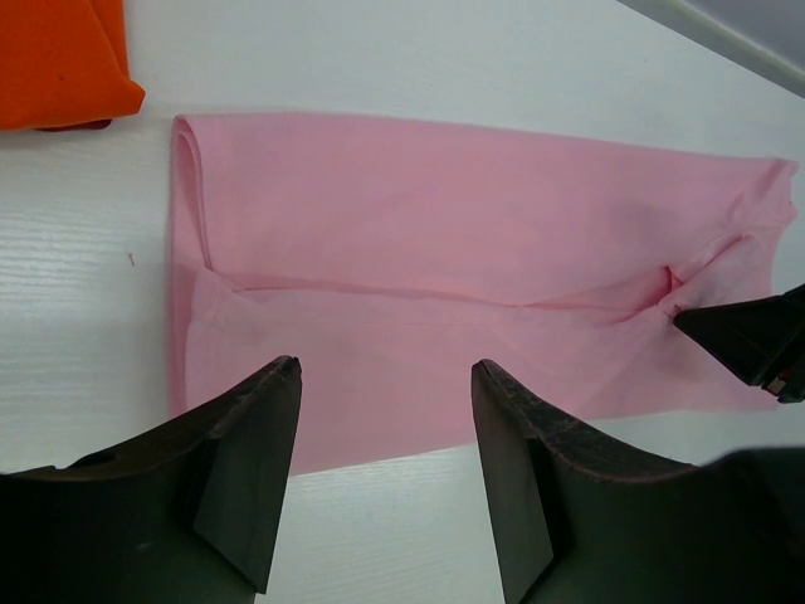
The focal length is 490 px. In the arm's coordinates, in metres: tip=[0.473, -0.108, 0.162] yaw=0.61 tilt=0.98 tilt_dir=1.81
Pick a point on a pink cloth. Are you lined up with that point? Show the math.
Pink cloth: pixel (390, 252)
Going straight down, the gripper lands at: (274, 336)
Error right in the picture ≈ 0.072 m
Error up in the picture ≈ 0.051 m
Picture right, in the arm's axes = (cos(yaw), sin(yaw)) = (cos(0.61), sin(0.61)) = (0.820, 0.573)
Picture up, in the arm's axes = (-sin(yaw), cos(yaw)) = (-0.573, 0.820)
Move = error right × picture right + error up × picture up = 0.072 × (0.820, 0.573) + 0.051 × (-0.573, 0.820) = (0.030, 0.083) m
Goal = tip + move = (0.473, -0.108) + (0.030, 0.083) = (0.503, -0.025) m
Length of the move = √(0.030² + 0.083²) = 0.088 m
Lined up (within 0.02 m)? 0.088 ≥ 0.02, so no
